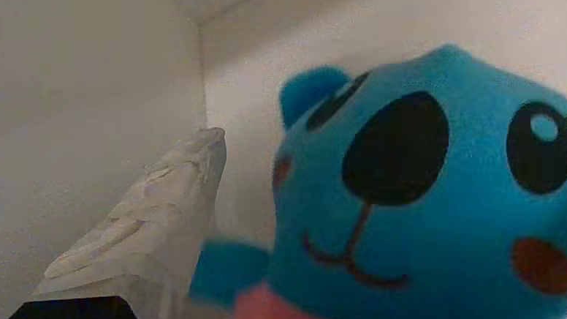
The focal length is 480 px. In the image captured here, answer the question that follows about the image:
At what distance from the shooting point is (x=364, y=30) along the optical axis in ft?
0.909

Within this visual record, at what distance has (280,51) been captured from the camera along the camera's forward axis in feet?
1.001

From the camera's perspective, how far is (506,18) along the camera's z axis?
0.231 meters

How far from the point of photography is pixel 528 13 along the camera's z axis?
0.226m

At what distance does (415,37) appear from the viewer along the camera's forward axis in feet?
0.842

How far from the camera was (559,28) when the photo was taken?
0.701ft

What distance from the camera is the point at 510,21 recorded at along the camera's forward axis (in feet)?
0.752

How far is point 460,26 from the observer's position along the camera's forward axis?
0.801 feet
